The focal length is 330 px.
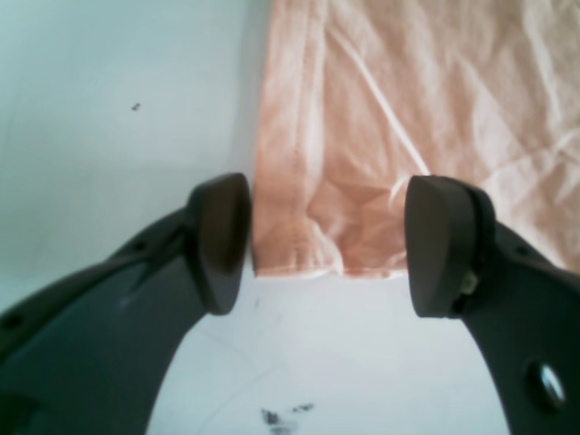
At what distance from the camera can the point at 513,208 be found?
129 mm

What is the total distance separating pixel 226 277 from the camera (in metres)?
0.096

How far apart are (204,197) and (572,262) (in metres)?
0.154

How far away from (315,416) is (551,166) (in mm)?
143

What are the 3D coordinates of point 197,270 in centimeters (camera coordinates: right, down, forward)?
(-2.3, 1.3, 8.5)

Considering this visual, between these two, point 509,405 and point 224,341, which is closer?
point 509,405

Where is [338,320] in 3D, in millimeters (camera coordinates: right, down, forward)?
(18, 38, 121)

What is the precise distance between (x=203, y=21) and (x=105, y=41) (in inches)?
1.39

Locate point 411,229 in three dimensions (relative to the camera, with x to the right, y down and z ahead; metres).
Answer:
(0.037, 0.004, 0.097)

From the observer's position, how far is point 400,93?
0.420ft

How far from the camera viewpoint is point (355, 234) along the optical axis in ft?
0.398

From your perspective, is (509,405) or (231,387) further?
(231,387)

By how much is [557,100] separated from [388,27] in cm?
8.4

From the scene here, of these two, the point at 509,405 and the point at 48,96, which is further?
the point at 48,96

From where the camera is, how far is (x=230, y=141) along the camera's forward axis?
12.4cm

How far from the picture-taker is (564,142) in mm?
133

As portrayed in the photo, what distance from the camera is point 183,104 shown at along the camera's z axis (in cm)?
12.5

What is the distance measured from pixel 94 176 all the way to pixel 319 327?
0.095m

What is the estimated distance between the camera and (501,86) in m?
0.132

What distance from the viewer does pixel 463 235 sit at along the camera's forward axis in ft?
0.239

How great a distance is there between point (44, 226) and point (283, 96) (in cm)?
9.3
